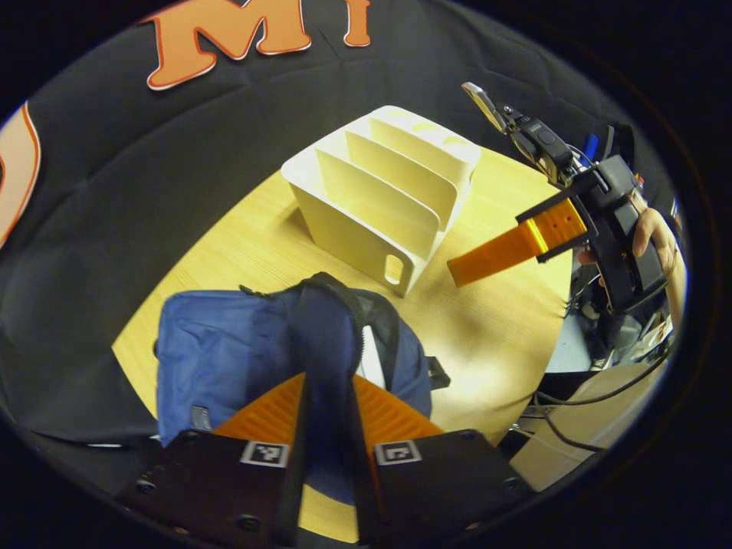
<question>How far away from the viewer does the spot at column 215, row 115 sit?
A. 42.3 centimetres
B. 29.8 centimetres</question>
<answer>B</answer>
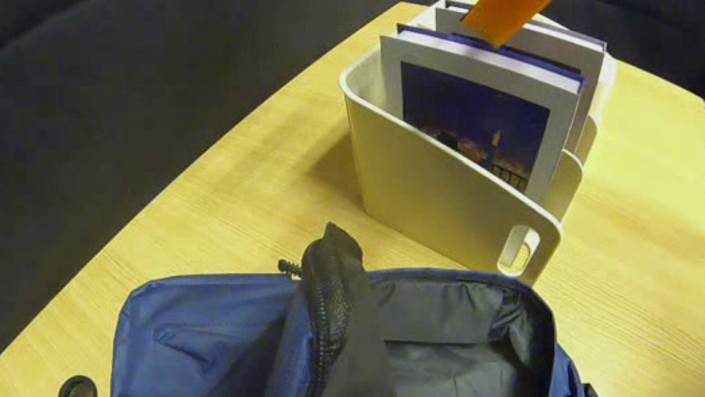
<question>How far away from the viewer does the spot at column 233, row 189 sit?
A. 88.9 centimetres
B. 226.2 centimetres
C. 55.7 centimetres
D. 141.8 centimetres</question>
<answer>C</answer>
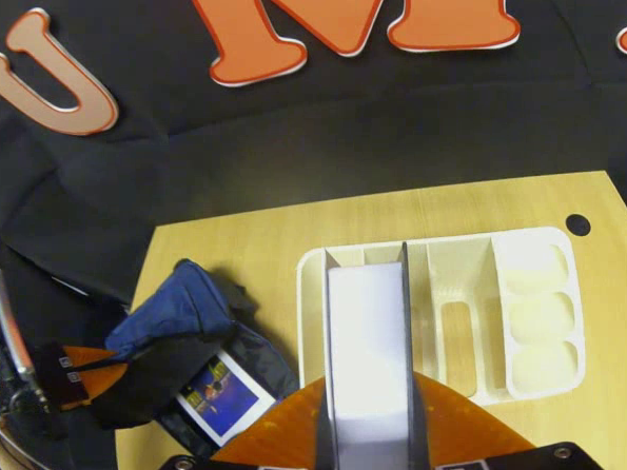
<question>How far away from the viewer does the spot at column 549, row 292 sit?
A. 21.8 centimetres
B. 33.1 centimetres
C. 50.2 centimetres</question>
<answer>B</answer>
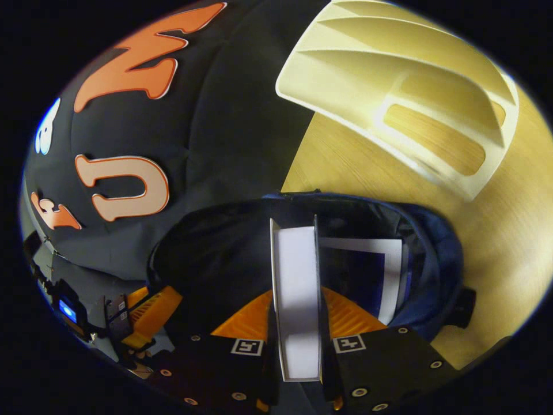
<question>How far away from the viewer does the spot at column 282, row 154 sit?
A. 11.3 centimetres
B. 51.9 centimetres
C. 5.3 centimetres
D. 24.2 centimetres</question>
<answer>B</answer>
